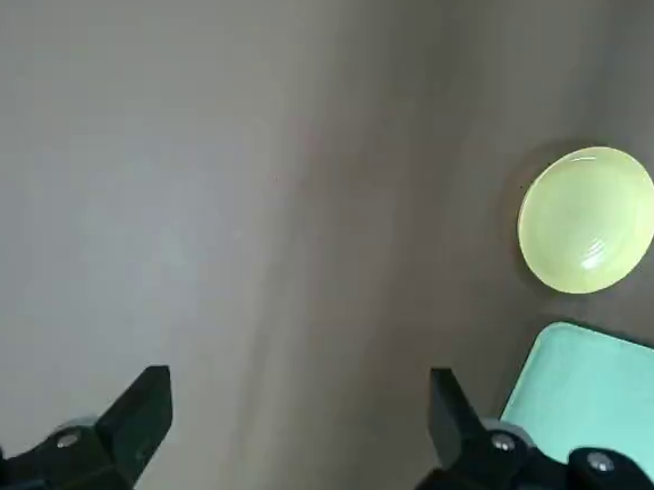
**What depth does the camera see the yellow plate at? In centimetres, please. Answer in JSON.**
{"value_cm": 55.9}

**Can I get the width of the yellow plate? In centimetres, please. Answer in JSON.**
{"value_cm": 18.6}

